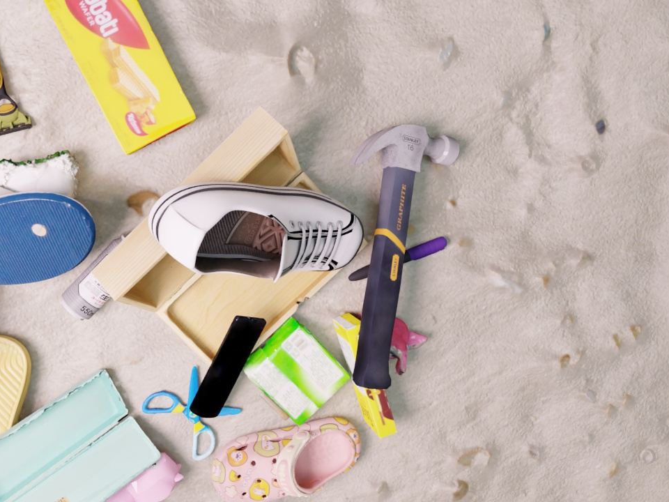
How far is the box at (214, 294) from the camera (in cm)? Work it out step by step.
Edge pixels: (111, 298), (285, 129)
True size across the line of sight ≈ 28.3 cm
Size in the image = √((285 - 111)² + (298 - 129)²) = 243 px
Focal length ≈ 640 px
Depth = focal length × true size / size in the image = 640 × 28.3 / 243 = 74.5 cm
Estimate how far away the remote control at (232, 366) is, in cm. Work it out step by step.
Edge pixels: (252, 316), (201, 416)
True size across the line of sight ≈ 13.4 cm
Size in the image = √((252 - 201)² + (416 - 316)²) = 112 px
Depth = focal length × true size / size in the image = 640 × 13.4 / 112 = 76.6 cm
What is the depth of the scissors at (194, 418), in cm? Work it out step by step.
Edge pixels: (150, 394), (212, 452)
True size across the line of sight ≈ 10.7 cm
Size in the image = √((212 - 150)² + (452 - 394)²) = 85 px
Depth = focal length × true size / size in the image = 640 × 10.7 / 85 = 80.6 cm
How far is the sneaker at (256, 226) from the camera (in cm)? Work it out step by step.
Edge pixels: (148, 220), (363, 239)
True size across the line of sight ≈ 21.6 cm
Size in the image = √((363 - 148)² + (239 - 220)²) = 216 px
Depth = focal length × true size / size in the image = 640 × 21.6 / 216 = 64.0 cm
